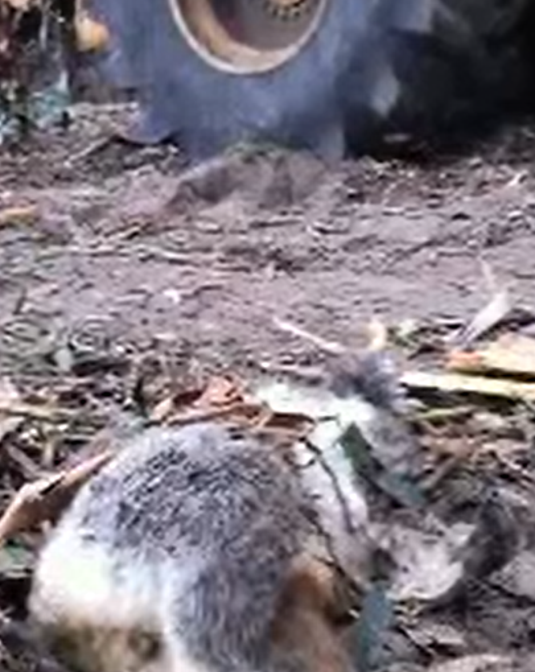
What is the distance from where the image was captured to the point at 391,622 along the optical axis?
1677 mm

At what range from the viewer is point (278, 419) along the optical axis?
6.05 feet

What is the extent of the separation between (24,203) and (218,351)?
35.6 inches

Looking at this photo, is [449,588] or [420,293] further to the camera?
[420,293]

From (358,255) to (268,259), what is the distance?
11cm

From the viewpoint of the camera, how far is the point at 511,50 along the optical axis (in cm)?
393

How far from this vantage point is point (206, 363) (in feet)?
7.53

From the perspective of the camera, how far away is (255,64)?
13.0ft

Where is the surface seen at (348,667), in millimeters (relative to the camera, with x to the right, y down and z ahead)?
(49, 201, 1547)

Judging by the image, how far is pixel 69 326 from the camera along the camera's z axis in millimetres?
2344

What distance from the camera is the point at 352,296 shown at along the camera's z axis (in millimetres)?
2757

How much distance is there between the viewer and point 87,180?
12.6 feet

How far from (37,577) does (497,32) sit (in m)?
2.34

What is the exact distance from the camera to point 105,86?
446cm

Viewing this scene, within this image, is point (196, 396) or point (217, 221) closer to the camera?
point (196, 396)

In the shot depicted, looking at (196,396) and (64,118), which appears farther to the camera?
(64,118)

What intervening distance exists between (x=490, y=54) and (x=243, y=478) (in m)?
2.32

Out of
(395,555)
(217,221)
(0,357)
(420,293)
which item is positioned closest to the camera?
(395,555)

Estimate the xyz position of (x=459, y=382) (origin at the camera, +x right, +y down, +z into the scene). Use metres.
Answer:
(0.17, 0.04, 2.25)

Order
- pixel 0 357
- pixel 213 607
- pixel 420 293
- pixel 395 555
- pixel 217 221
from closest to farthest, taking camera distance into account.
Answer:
pixel 213 607, pixel 395 555, pixel 0 357, pixel 420 293, pixel 217 221

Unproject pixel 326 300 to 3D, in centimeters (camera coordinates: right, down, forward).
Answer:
(6, -4, 270)

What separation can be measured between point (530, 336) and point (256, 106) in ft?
4.73

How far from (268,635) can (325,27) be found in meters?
2.36
